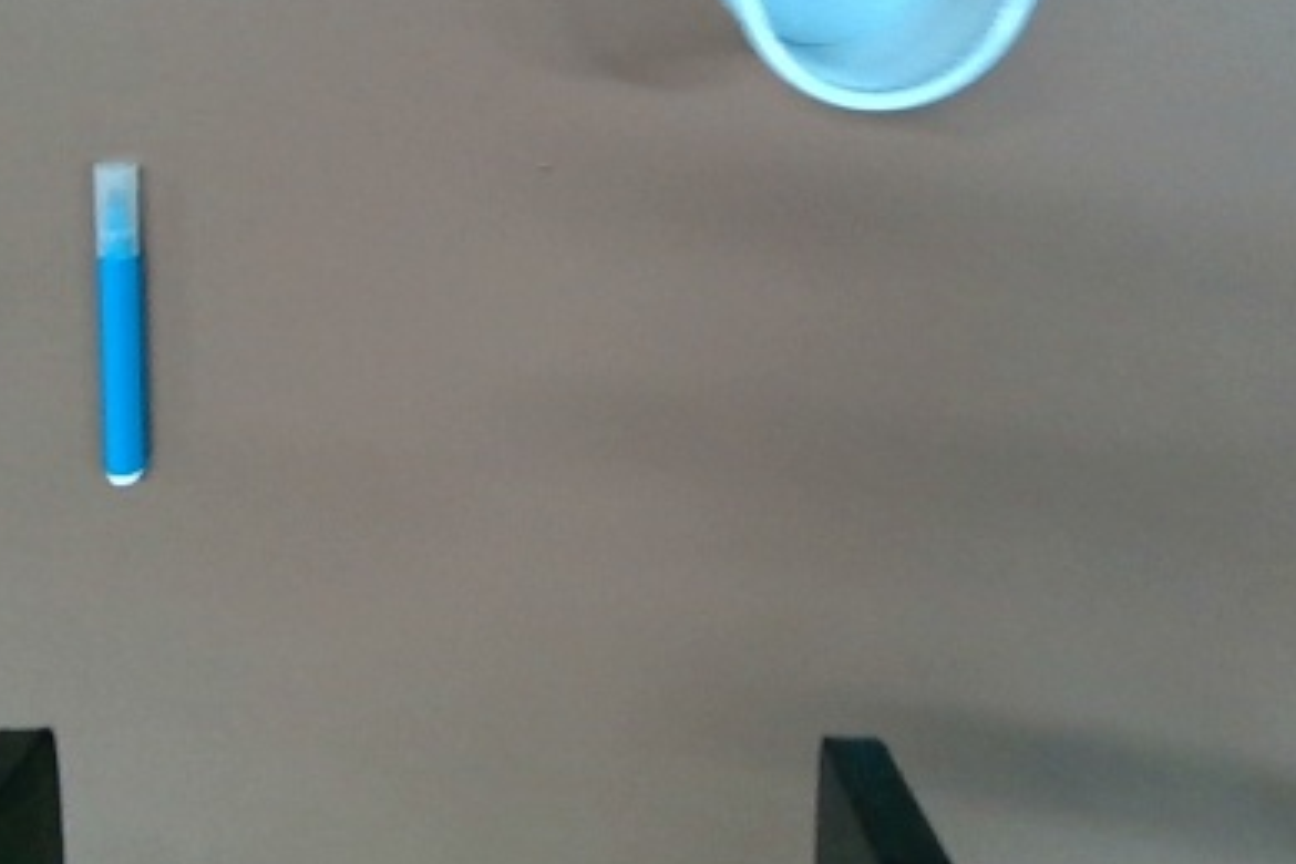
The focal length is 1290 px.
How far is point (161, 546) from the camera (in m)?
0.542
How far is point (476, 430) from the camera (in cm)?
52.7
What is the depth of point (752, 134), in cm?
48.9
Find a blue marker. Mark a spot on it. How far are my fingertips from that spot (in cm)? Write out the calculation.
Where the fingertips would meet: at (455, 769), depth ≈ 16.4 cm
Blue marker: at (121, 294), depth ≈ 49.5 cm
Forward = object depth - fingertip depth = 49.5 - 16.4 = 33.1 cm
Right of the fingertips ≈ -15.0 cm
Down from the fingertips ≈ -6.2 cm
Distance = √(forward² + right² + down²) = √(33.1² + (-15.0)² + (-6.2)²) = 36.9 cm
